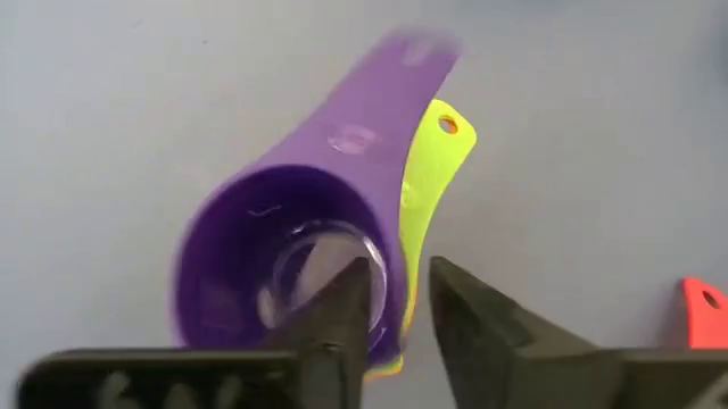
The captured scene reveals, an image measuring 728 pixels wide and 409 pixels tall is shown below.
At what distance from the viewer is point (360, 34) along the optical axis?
21.0 centimetres

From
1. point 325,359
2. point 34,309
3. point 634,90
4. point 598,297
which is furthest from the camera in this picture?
point 634,90

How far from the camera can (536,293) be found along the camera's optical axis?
7.63 inches

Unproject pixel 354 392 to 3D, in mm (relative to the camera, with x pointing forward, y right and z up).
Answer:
(71, -2, -36)

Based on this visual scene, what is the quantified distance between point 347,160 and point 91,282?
14.6 cm

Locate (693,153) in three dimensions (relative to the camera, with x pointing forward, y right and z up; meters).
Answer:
(0.217, 0.194, 0.032)

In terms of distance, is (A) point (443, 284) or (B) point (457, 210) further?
(B) point (457, 210)

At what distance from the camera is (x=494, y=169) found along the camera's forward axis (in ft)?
0.668

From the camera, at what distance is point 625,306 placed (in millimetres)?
197

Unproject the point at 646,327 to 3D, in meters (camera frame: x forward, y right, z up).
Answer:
(0.196, 0.150, -0.064)

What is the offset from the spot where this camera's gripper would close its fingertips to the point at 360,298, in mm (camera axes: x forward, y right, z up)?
(-31, -12, 0)

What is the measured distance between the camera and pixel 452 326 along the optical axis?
82 millimetres

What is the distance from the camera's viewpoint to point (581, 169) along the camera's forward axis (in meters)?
0.208

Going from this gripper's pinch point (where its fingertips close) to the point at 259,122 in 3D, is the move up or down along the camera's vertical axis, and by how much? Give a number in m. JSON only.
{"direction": "up", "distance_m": 0.065}

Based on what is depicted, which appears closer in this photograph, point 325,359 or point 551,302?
point 325,359

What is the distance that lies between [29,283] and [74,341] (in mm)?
36

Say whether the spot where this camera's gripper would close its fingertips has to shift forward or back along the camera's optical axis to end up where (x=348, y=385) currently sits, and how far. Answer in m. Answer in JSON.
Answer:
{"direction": "back", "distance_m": 0.047}

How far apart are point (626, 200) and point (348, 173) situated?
17.6 cm

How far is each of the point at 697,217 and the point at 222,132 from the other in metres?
0.271

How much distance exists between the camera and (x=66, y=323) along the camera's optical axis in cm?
17.2

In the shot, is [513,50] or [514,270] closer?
[514,270]

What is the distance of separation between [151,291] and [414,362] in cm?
13.3

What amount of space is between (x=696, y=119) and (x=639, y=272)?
0.104 metres

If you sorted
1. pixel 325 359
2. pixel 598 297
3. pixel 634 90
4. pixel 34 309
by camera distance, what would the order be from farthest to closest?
1. pixel 634 90
2. pixel 598 297
3. pixel 34 309
4. pixel 325 359

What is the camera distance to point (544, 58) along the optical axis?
21.9 cm

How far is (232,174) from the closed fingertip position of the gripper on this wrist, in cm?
11.9

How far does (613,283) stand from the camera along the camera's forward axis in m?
0.199
